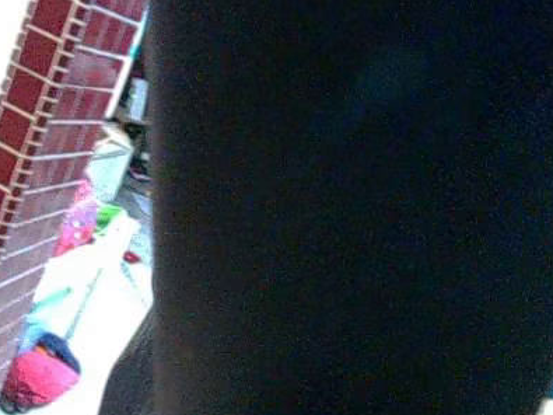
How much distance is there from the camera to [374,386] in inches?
2.57

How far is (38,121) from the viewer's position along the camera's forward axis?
0.658 meters

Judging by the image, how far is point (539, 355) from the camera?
0.067 m

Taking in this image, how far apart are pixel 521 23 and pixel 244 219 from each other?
3.3 cm

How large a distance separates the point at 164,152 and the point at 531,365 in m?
0.048

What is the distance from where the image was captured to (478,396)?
6.7cm

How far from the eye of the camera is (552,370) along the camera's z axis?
0.069m

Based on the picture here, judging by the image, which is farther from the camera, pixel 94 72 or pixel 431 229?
pixel 94 72

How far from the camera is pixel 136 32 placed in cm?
78.3

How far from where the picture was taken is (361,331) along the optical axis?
0.207 ft

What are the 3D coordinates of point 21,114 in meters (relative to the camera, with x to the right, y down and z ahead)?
(-0.309, -0.114, 0.659)

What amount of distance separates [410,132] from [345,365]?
0.026 m

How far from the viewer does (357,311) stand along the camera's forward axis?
63 millimetres

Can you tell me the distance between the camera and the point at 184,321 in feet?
0.223

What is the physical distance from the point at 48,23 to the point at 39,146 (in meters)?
0.146

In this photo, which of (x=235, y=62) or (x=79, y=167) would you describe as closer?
(x=235, y=62)

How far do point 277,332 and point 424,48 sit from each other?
0.110 ft

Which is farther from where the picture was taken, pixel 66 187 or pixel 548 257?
pixel 66 187

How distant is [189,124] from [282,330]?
25mm

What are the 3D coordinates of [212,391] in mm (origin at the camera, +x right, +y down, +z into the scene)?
(-8, 22, 68)

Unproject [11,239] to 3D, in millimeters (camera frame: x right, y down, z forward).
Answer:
(-350, 41, 714)
